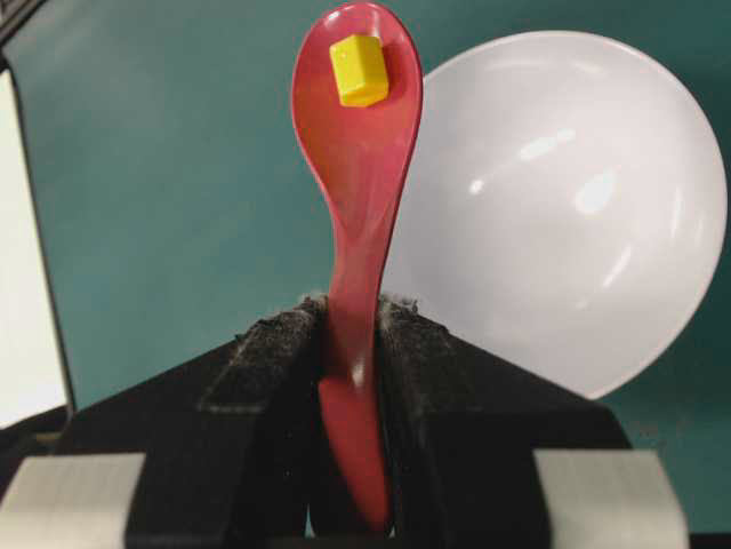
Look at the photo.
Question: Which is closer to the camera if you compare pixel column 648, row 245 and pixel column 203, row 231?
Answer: Pixel column 648, row 245

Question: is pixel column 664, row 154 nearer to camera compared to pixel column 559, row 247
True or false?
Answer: True

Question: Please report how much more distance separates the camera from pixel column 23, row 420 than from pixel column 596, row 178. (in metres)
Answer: 0.189 m

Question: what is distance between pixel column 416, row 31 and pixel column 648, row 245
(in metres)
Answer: 0.182 m

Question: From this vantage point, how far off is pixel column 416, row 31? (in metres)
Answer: 0.399 m

